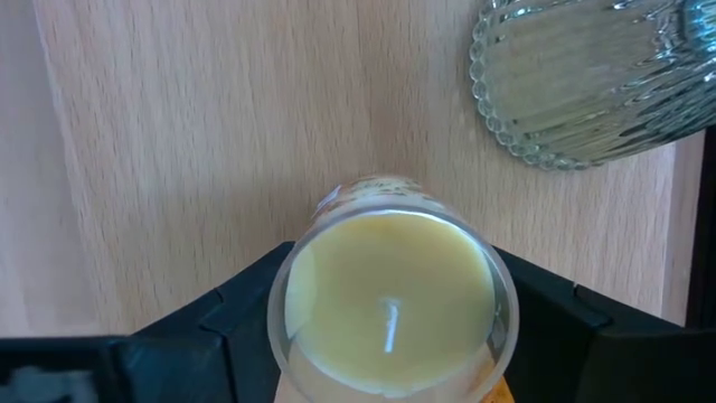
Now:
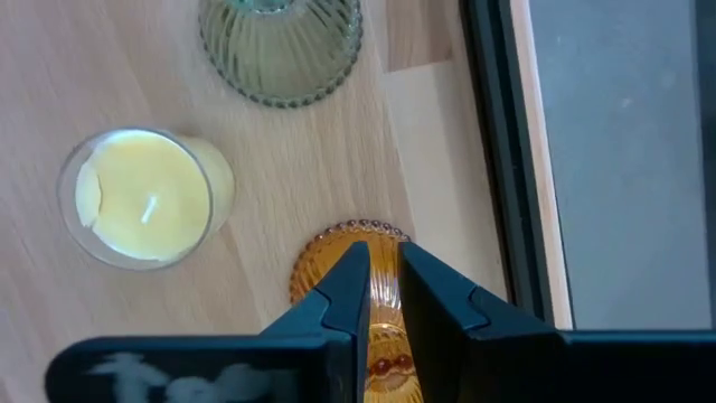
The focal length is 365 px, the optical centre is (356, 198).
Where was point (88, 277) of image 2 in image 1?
hidden
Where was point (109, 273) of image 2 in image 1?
hidden
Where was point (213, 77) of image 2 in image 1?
[465, 114]
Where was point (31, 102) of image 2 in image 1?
[214, 104]
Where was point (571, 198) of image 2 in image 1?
hidden
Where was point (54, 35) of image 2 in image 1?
[269, 17]
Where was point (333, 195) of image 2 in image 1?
hidden
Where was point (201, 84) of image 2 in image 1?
[447, 119]
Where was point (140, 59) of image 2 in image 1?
[375, 71]
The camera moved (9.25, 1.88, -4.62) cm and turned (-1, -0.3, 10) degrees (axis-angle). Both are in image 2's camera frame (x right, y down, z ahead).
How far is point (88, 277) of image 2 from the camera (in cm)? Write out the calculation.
Match in image 1: hidden, so can't triangulate
Estimated depth: about 16.8 cm
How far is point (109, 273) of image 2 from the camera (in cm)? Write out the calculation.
Match in image 1: hidden, so can't triangulate
Estimated depth: about 16.9 cm
